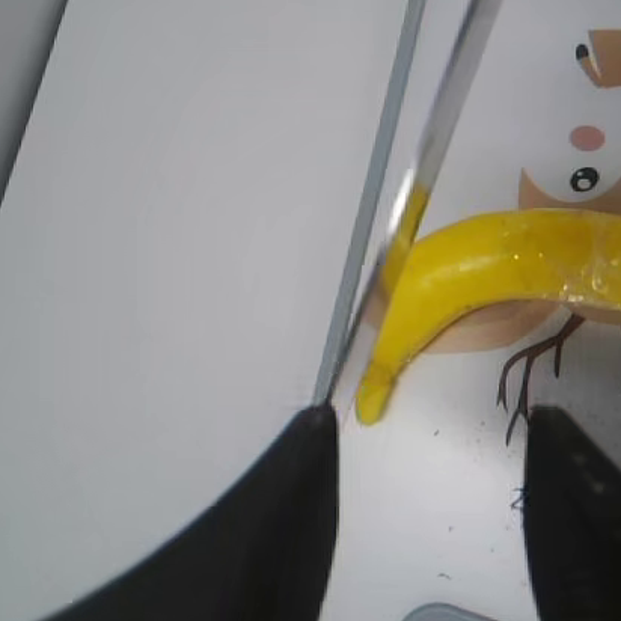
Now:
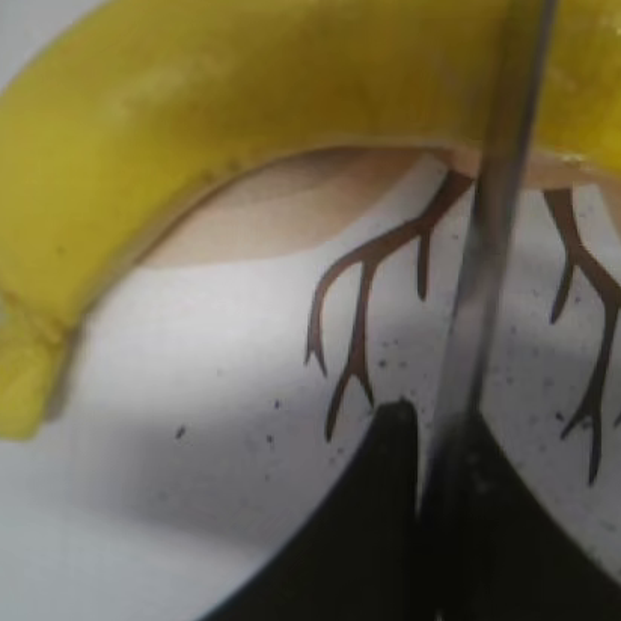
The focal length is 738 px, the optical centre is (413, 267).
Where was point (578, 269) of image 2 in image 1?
out of view
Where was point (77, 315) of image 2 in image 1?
[395, 371]
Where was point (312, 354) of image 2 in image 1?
[500, 400]
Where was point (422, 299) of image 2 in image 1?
[557, 377]
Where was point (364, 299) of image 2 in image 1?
[527, 375]
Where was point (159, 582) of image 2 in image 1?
[420, 508]
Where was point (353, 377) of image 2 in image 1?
[520, 413]
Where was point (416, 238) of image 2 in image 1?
[554, 346]
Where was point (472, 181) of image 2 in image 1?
[583, 319]
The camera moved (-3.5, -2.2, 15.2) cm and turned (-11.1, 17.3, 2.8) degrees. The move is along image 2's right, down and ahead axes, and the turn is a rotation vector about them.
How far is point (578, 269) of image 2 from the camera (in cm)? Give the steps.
In image 1: out of view, so can't triangulate
Estimated depth ≈ 14.9 cm
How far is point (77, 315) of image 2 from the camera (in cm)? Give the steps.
In image 1: (395, 371)
Lens distortion: small
Corrected for the turn = (395, 371) rotated by (11.1, -17.3, -2.8) degrees = (166, 234)
Shift in x = 166 − 77 = 89 px
Pixels from centre = 166 − 413 = -247 px
Depth = (focal length × move right − pixels from centre × move ahead) ÷ shift = (738 × (-3.5) − (-247) × 15.2) ÷ 89 = (-2583 − (-3754.4)) ÷ 89 = 1171.4 ÷ 89 = 13.2 cm
